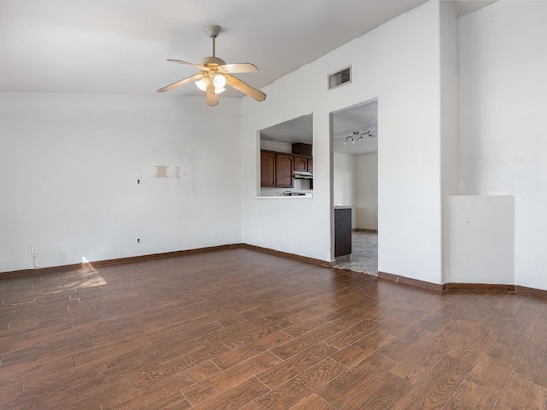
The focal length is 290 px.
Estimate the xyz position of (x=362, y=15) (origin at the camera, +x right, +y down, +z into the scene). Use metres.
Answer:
(1.01, -2.16, 3.28)

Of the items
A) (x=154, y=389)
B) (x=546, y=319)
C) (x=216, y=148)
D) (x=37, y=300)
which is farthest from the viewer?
(x=216, y=148)

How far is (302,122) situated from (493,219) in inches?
151

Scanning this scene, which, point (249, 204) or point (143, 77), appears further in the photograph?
point (249, 204)

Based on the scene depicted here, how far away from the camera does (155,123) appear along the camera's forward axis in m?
4.95

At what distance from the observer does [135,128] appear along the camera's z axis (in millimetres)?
4764

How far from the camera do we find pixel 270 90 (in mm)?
5269

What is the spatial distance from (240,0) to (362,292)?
10.5ft

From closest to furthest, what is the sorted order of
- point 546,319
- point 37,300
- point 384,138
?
1. point 546,319
2. point 37,300
3. point 384,138

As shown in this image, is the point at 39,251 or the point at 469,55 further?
the point at 39,251

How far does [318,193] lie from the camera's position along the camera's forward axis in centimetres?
446

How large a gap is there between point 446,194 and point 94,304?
12.7 feet

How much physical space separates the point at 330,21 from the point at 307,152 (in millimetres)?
4904

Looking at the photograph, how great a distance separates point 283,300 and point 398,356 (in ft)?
4.06

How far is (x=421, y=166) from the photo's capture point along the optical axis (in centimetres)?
326

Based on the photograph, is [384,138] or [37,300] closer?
[37,300]

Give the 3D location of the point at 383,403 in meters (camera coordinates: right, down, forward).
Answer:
(0.54, 0.98, 1.43)

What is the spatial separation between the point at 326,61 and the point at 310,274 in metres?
3.08

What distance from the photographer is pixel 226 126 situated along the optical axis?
581 centimetres

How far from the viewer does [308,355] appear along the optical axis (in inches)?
72.9

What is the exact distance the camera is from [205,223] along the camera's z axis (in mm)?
5551

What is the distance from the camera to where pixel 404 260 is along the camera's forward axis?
343 cm

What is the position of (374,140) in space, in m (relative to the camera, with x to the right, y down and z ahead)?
(2.74, -1.75, 7.86)
